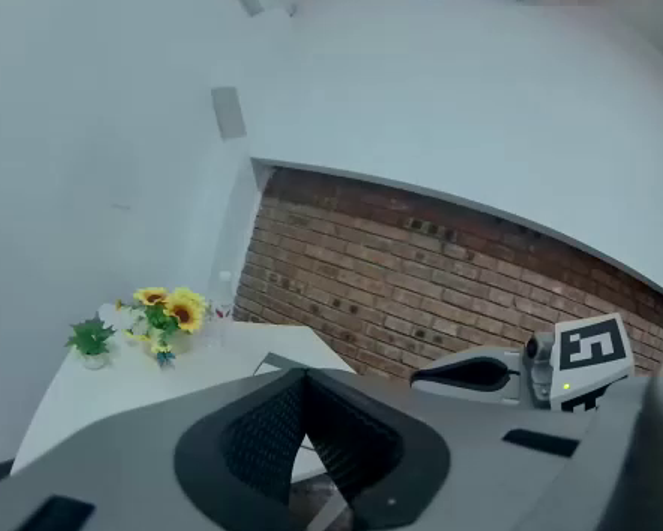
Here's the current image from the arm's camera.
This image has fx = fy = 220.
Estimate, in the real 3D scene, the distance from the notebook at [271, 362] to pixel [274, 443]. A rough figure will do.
The 3D distance between the notebook at [271, 362] and pixel [274, 443] comes to 61 cm.
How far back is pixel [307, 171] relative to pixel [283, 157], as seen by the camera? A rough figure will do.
The depth of pixel [307, 171] exceeds that of pixel [283, 157] by 14 cm.
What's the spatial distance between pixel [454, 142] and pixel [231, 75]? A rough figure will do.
The actual distance between pixel [454, 142] and pixel [231, 75] is close to 92 cm.
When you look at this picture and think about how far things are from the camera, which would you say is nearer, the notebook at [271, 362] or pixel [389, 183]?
Of the notebook at [271, 362] and pixel [389, 183], the lower depth value goes to the notebook at [271, 362].
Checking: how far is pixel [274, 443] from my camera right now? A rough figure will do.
Pixel [274, 443] is at a depth of 7 cm.
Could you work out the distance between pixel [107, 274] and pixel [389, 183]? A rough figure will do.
From pixel [107, 274] to pixel [389, 183] it is 109 cm.
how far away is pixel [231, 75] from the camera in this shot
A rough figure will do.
The z-distance from the camera to pixel [231, 75] is 70 cm.
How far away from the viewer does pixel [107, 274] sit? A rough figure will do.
The distance between the lens and pixel [107, 274] is 57 cm.
